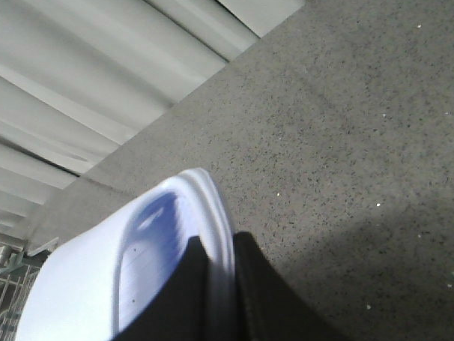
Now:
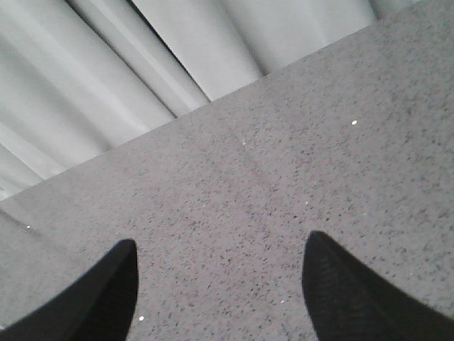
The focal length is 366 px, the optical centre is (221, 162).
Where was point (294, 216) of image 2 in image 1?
[374, 129]
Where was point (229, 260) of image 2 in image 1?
[317, 180]
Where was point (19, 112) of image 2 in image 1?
[86, 89]
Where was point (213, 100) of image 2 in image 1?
[262, 36]
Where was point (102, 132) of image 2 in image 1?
[162, 91]
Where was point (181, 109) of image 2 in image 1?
[232, 52]
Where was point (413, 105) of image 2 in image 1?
out of view
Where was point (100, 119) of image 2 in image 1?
[158, 79]
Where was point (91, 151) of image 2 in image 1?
[156, 110]
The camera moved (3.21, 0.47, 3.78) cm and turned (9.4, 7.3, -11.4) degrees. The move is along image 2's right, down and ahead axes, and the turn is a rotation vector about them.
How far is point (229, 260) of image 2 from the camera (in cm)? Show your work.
In image 1: (317, 180)
Lens distortion: small
Without the rotation = (317, 180) rotated by (-9.4, -7.3, 11.4) degrees = (259, 254)
Shift in x = 259 - 229 = 30 px
Pixels from centre = 259 - 221 = 38 px
Depth = (focal length * move right - pixels from centre * move ahead) / shift = (366 * 3.21 - 38 * 3.78) / 30 = (1174.86 - 143.64) / 30 = 1031.22 / 30 = 34.4 cm
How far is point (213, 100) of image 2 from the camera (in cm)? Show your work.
In image 1: (262, 36)
Lens distortion: small
Without the rotation = (262, 36) rotated by (-9.4, -7.3, 11.4) degrees = (232, 106)
Shift in x = 232 - 213 = 19 px
Pixels from centre = 232 - 221 = 11 px
Depth = (focal length * move right - pixels from centre * move ahead) / shift = (366 * 3.21 - 11 * 3.78) / 19 = (1174.86 - 41.58) / 19 = 1133.28 / 19 = 59.6 cm
